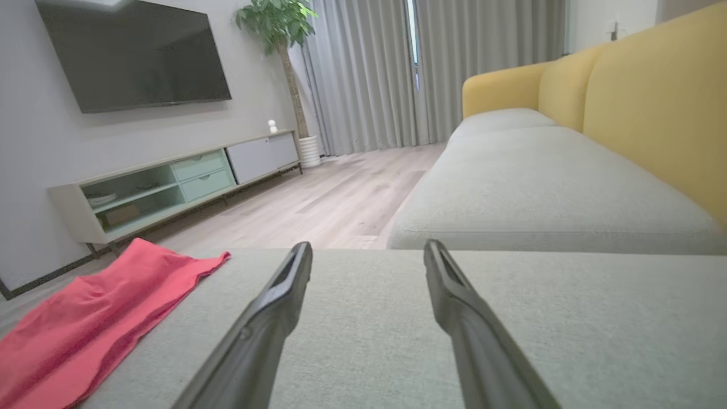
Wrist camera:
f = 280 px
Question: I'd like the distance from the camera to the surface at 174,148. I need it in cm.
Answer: 222.5 cm

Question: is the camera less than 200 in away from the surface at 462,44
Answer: yes

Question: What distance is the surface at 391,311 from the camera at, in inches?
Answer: 11.1 in

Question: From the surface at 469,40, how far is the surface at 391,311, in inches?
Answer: 139.0 in

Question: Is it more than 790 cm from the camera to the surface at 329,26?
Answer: no

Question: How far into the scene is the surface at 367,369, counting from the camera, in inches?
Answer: 8.8 in

